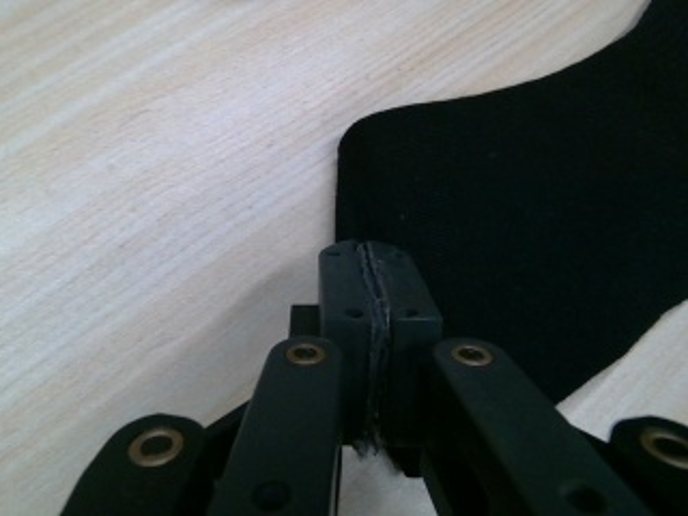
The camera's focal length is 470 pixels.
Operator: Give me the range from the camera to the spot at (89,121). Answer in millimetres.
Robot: 119
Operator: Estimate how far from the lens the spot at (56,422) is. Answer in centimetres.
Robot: 10
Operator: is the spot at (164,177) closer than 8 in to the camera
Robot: yes
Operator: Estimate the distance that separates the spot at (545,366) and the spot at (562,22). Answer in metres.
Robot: 0.13
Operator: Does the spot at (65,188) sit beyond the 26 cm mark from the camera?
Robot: no
